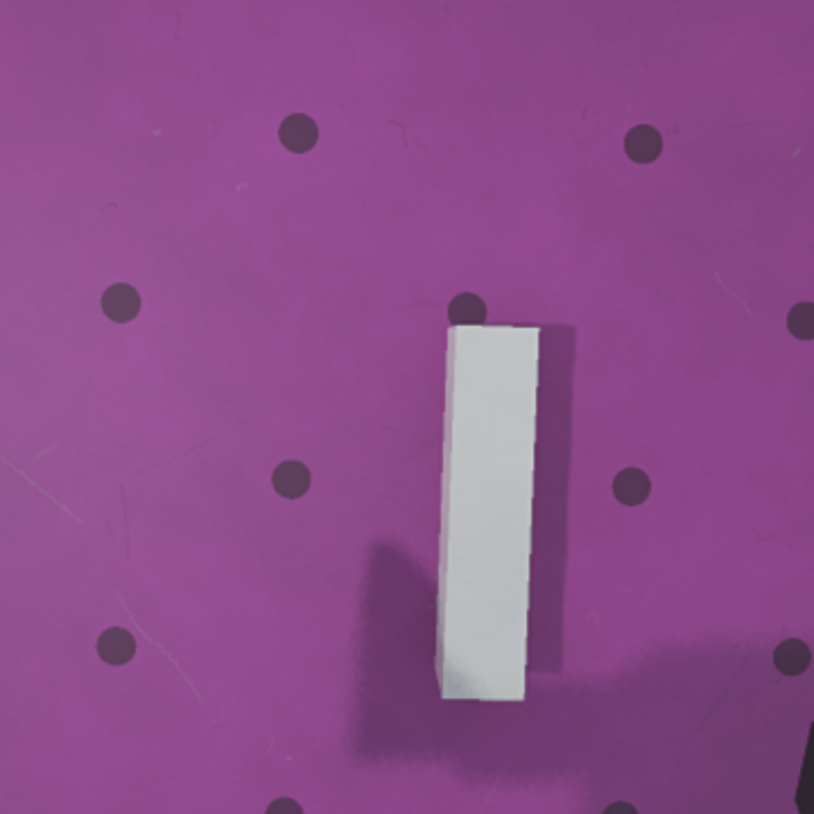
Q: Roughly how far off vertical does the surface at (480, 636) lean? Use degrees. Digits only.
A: 90
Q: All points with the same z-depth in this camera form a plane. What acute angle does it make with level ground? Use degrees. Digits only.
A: 3
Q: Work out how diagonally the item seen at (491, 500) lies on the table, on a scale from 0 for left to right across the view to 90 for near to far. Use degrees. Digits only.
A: 88
